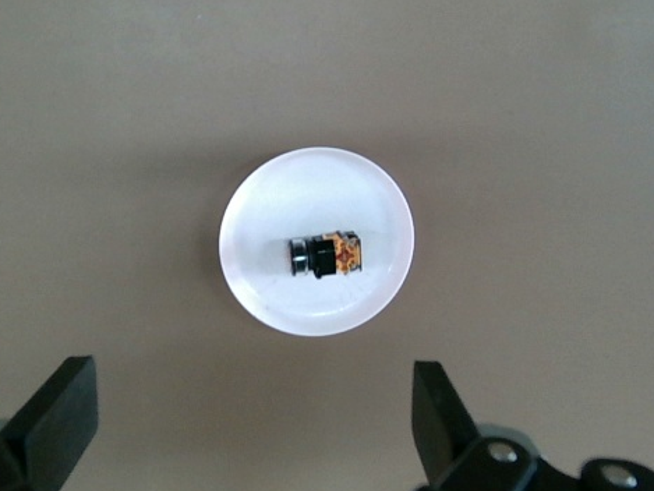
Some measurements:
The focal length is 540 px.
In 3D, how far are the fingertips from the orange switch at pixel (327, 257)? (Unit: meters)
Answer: Around 0.34 meters
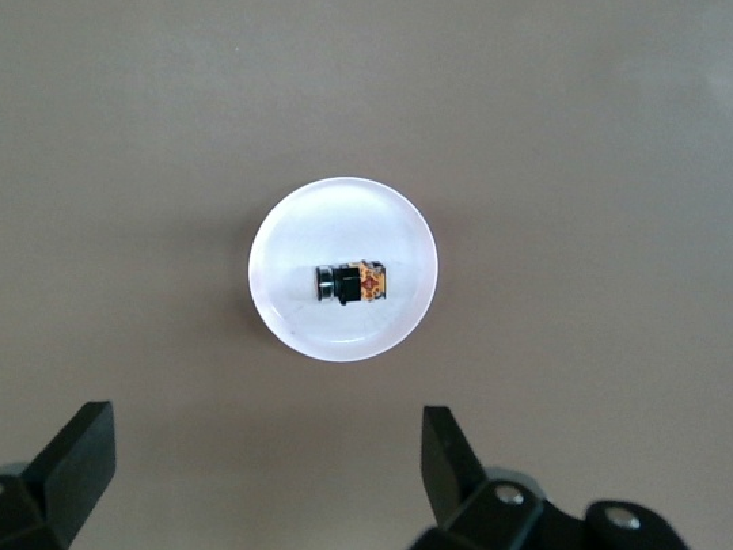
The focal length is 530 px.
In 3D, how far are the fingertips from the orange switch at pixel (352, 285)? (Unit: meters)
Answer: Around 0.34 meters
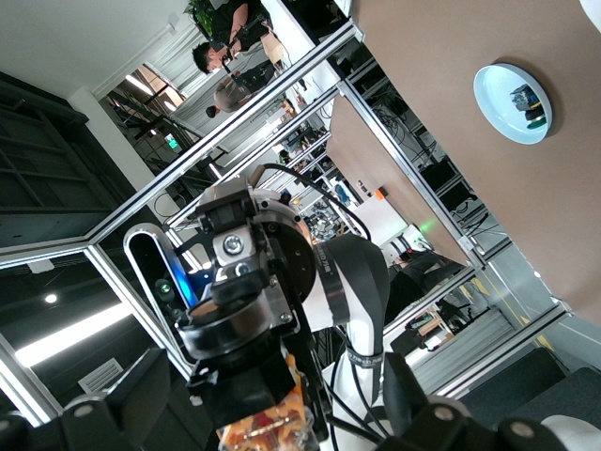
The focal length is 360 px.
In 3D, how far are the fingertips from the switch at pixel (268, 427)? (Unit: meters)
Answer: Around 0.03 meters
